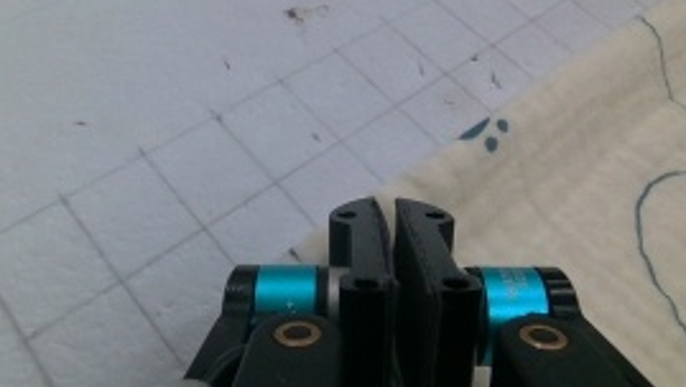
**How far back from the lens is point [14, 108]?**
0.129 metres

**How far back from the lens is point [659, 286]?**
0.109 metres

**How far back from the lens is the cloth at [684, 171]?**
0.136 metres

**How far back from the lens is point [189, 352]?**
0.104 metres

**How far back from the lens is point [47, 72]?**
0.136 metres

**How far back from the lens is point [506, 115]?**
0.126 metres

